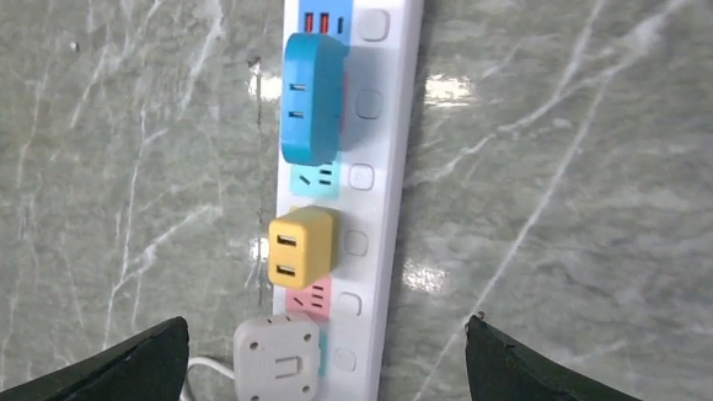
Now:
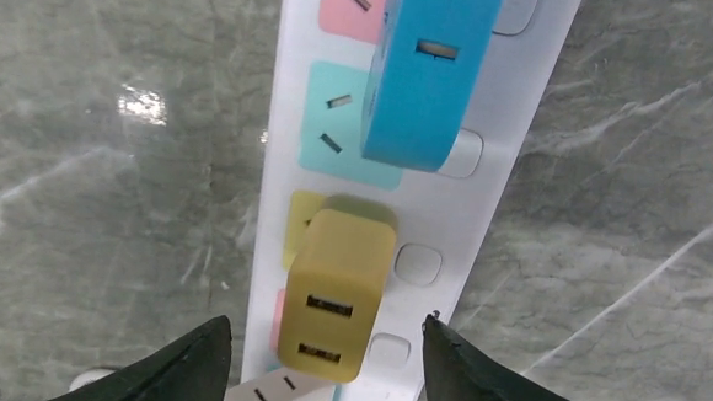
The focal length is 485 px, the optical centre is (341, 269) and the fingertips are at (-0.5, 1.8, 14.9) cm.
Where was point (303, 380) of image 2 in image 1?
[296, 318]
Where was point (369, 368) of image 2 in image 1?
[340, 318]
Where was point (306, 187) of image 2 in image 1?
[295, 204]
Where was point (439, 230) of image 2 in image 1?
[363, 221]
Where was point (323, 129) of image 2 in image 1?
[300, 173]
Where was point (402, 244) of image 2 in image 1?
[346, 230]
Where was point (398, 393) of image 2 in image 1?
[360, 337]
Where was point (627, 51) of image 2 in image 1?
[453, 122]
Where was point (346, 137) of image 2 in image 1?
[311, 176]
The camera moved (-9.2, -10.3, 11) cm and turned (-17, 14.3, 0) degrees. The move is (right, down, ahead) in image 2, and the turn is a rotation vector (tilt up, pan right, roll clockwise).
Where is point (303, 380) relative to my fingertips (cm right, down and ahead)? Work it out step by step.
Same point in image 1: (296, 318)
Lens distortion: small
Without the rotation = (296, 318) rotated by (17, -14.3, 0) degrees = (166, 171)
Shift in y = 171 - 380 = -209 px
Pixels from centre = 171 - 269 = -98 px
Depth = (focal length * move down - pixels from centre * move ahead) / shift = (485 * (-10.3) - (-98) * 11) / (-209) = (-4995.5 - (-1078)) / (-209) = -3917.5 / (-209) = 18.7 cm
Right of the camera = (x - centre x) * depth / focal length = (303 - 341) * 18.7 / 485 = -1.5 cm
Down from the camera = (y - centre y) * depth / focal length = (380 - 269) * 18.7 / 485 = 4.3 cm
From the fingertips = (right, down, depth) - fingertips = (-1.5, 4.3, 18.7) - (-0.5, 1.8, 14.9) = (-1.0, 2.5, 3.8) cm
Would the fingertips close on that exact spot? no
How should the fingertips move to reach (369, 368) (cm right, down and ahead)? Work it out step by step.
Same point in image 1: (340, 318)
Lens distortion: small
Without the rotation = (340, 318) rotated by (17, -14.3, 0) degrees = (214, 171)
Shift in y = 171 - 368 = -197 px
Pixels from centre = 171 - 269 = -98 px
Depth = (focal length * move down - pixels from centre * move ahead) / shift = (485 * (-10.3) - (-98) * 11) / (-197) = (-4995.5 - (-1078)) / (-197) = -3917.5 / (-197) = 19.9 cm
Right of the camera = (x - centre x) * depth / focal length = (369 - 341) * 19.9 / 485 = 1.1 cm
Down from the camera = (y - centre y) * depth / focal length = (368 - 269) * 19.9 / 485 = 4.1 cm
From the fingertips = (right, down, depth) - fingertips = (1.1, 4.1, 19.9) - (-0.5, 1.8, 14.9) = (1.6, 2.3, 5.0) cm
Would the fingertips close on that exact spot? no
